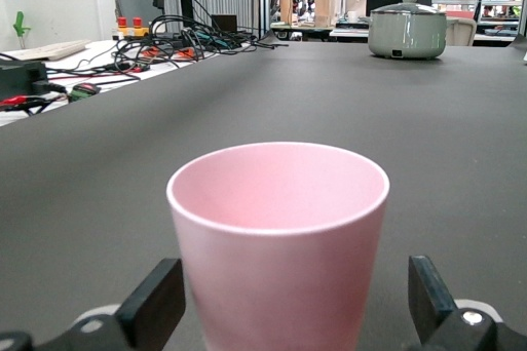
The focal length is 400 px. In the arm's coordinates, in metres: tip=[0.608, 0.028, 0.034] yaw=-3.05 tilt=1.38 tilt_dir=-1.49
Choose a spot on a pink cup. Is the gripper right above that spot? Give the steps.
Pink cup: at (277, 220)
Going straight down, the gripper lands at: (300, 337)
Error right in the picture ≈ -0.009 m
Error up in the picture ≈ 0.013 m
Picture right, in the arm's axes = (cos(yaw), sin(yaw)) = (cos(-3.05), sin(-3.05)) = (-0.996, -0.091)
Picture up, in the arm's axes = (-sin(yaw), cos(yaw)) = (0.091, -0.996)
Move = error right × picture right + error up × picture up = -0.009 × (-0.996, -0.091) + 0.013 × (0.091, -0.996) = (0.010, -0.012) m
Goal = tip + move = (0.608, 0.028) + (0.010, -0.012) = (0.618, 0.016) m
Length of the move = √(0.010² + (-0.012)²) = 0.016 m
Lined up (within 0.02 m)? 0.016 < 0.02, so yes
